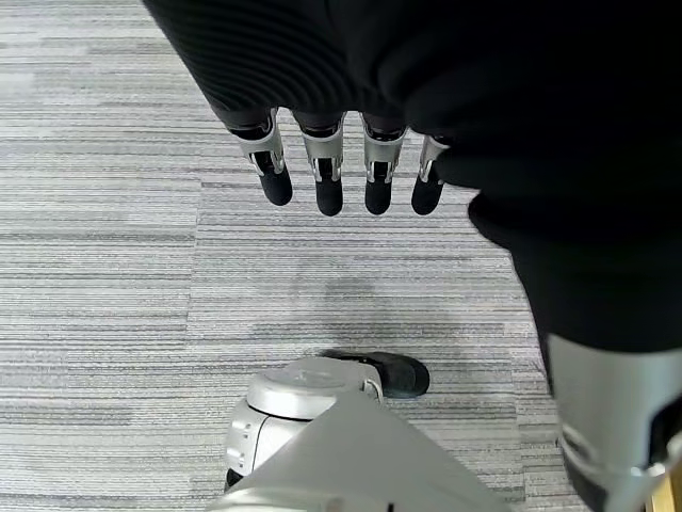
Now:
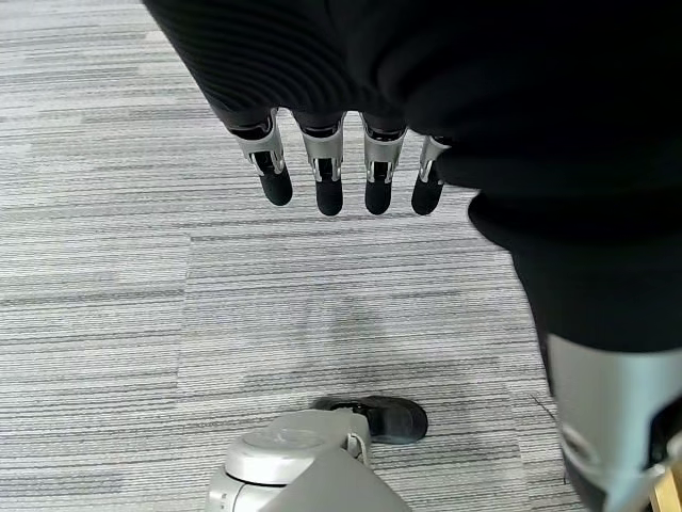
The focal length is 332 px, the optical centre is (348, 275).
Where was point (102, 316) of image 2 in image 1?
[112, 256]
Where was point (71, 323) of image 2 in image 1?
[81, 261]
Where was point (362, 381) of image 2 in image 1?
[368, 337]
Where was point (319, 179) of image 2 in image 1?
on the gripper
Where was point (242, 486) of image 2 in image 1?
[266, 418]
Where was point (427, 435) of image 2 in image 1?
[428, 392]
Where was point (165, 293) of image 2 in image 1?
[176, 238]
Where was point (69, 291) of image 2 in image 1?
[78, 229]
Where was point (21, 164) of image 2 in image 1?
[25, 95]
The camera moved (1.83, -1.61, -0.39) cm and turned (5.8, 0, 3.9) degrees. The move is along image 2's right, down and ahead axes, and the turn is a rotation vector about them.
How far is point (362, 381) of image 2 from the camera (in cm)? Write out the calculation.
Same point in image 1: (368, 337)
Lens distortion: small
Corrected for the turn = (368, 337) rotated by (-5.8, 0, -3.9) degrees = (374, 371)
Parallax in x = 374 − 362 = 12 px
Pixels from centre = 374 − 348 = 26 px
Depth = (focal length × move right − pixels from centre × move ahead) ÷ parallax = (332 × 1.83 − 26 × (-0.39)) ÷ 12 = (607.56 − (-10.14)) ÷ 12 = 617.7 ÷ 12 = 51.5 cm
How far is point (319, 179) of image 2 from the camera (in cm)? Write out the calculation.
Same point in image 1: it moves with the camera, so can't triangulate
Depth by eye ≈ 18.4 cm
